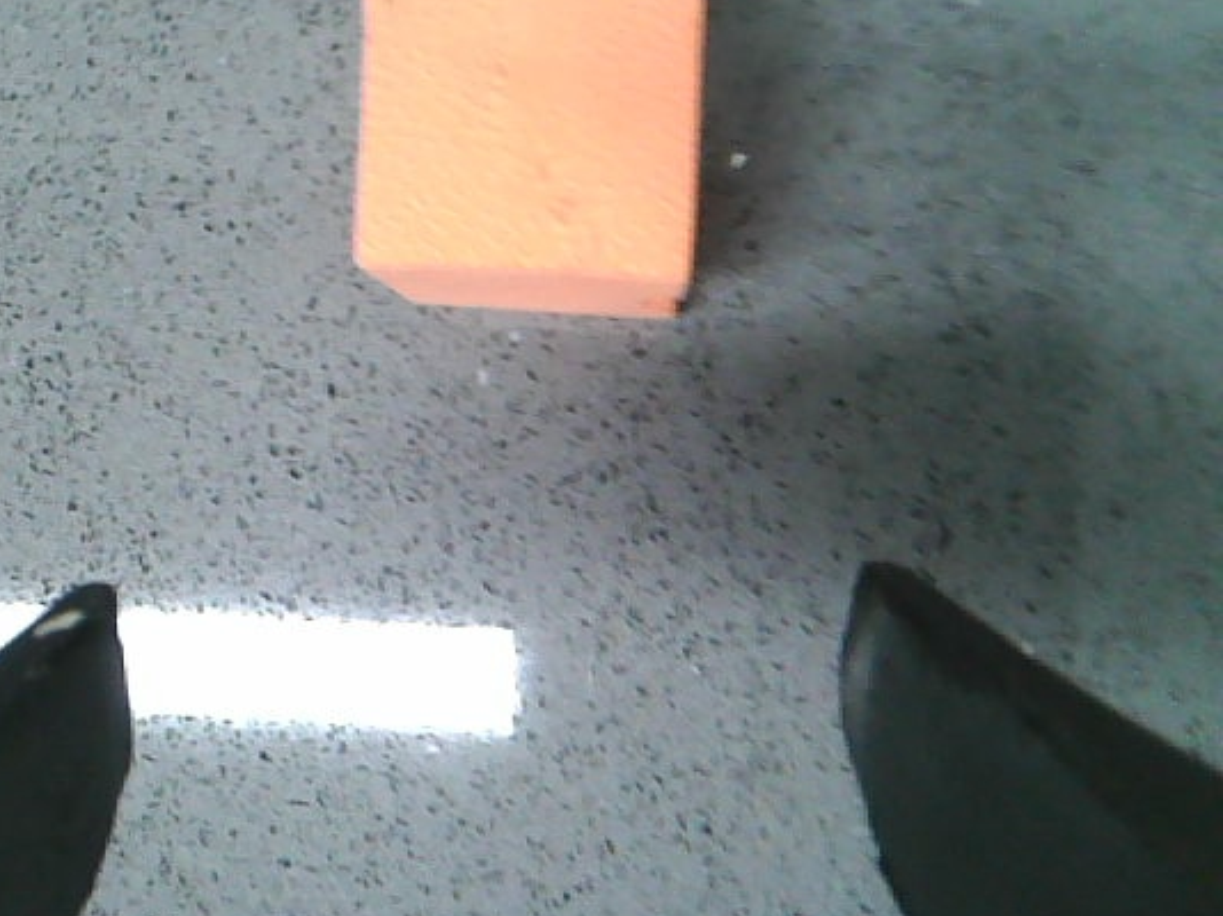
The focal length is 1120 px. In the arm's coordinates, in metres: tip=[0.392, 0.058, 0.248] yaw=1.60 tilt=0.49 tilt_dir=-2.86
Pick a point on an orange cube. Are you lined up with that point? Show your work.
Orange cube: pixel (532, 67)
Where the gripper would land: (587, 560)
Offset right in the image ≈ -0.003 m
Offset up in the image ≈ 0.090 m
Image right, in the arm's axes = (cos(yaw), sin(yaw)) = (cos(1.60), sin(1.60)) = (-0.029, 1.000)
Image up, in the arm's axes = (-sin(yaw), cos(yaw)) = (-1.000, -0.029)
Move = offset right × image right + offset up × image up = -0.003 × (-0.029, 1.000) + 0.090 × (-1.000, -0.029) = (-0.090, -0.006) m
Goal = tip + move = (0.392, 0.058) + (-0.090, -0.006) = (0.302, 0.052) m
Length of the move = √((-0.090)² + (-0.006)²) = 0.090 m
Lined up (within 0.02 m)? 0.090 ≥ 0.02, so no
